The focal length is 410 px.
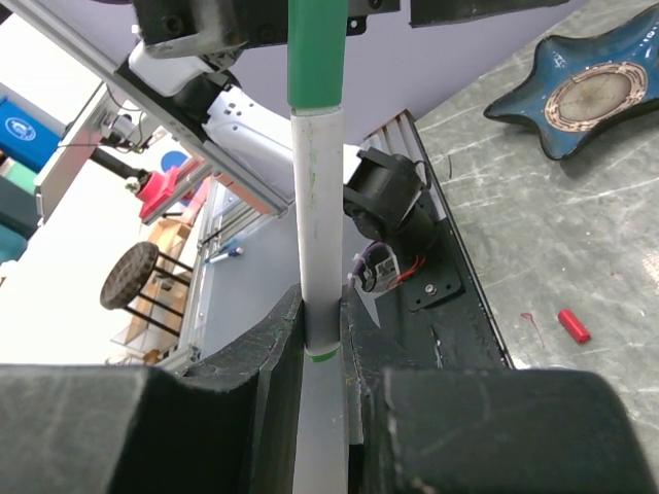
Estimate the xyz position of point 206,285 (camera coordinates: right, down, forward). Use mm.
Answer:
(-281, 87, 866)

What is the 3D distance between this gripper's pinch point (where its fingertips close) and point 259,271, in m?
0.628

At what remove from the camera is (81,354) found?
6.754 ft

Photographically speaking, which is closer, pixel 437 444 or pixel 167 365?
pixel 437 444

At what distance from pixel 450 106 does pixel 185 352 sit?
2.062 ft

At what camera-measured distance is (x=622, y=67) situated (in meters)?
0.466

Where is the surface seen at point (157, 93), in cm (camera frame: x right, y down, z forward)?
(-20.6, -17.4, 45.8)

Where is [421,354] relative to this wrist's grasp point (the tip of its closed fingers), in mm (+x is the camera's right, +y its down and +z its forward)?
(98, 103, 296)

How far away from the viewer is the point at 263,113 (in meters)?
0.464

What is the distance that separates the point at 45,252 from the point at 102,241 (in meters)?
0.293

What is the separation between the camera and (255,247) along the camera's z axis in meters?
0.815

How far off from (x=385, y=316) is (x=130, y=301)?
1471mm

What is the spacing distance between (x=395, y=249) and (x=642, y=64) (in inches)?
13.53

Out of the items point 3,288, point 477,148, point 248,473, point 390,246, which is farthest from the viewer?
point 3,288

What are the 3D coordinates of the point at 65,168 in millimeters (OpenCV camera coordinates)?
(-500, -141, 736)

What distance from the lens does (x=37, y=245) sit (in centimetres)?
212.4

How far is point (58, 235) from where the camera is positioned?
7.231 ft

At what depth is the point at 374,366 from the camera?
0.076 m

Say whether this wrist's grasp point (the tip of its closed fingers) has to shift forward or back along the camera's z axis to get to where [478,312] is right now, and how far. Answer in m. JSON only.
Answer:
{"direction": "forward", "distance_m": 0.284}

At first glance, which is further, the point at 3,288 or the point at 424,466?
the point at 3,288

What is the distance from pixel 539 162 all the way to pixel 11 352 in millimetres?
2321

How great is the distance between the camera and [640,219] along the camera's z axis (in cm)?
37.6

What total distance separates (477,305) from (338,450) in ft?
0.737

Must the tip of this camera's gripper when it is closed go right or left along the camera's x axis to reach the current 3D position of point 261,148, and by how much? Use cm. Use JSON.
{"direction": "left", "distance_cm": 8.1}

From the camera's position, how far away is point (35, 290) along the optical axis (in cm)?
203.1

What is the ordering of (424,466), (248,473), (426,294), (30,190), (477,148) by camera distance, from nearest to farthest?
(424,466)
(248,473)
(426,294)
(477,148)
(30,190)
